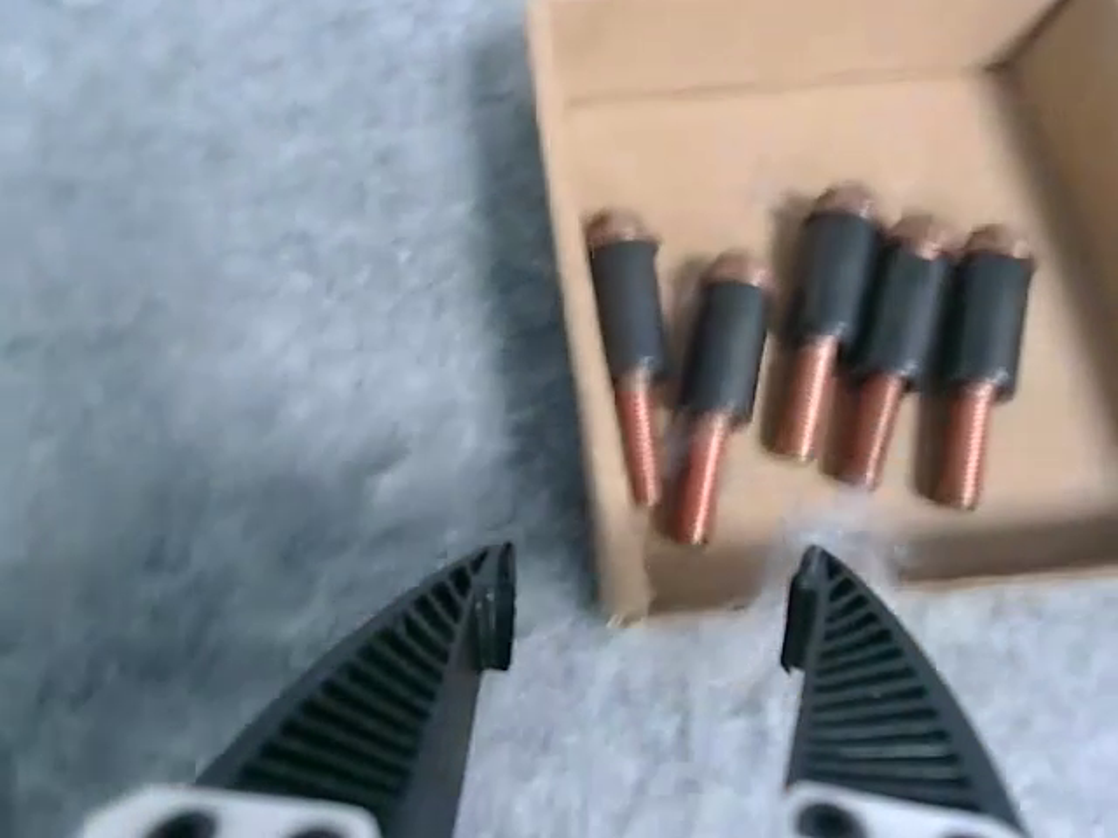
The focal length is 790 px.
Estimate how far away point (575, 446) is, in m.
0.191
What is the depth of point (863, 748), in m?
0.085
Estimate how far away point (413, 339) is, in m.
0.198
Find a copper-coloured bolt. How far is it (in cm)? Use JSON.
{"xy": [697, 480], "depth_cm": 17.8}
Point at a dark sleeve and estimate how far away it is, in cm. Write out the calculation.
Pixel: (628, 306)
Edges: (621, 241), (636, 370)
Apparent size = √((636 - 621)² + (370 - 241)²) = 130 px
Real size ≈ 3.2 cm
Distance from the camera = focal length · real size / apparent size = 790 · 3.2 / 130 = 19.4 cm
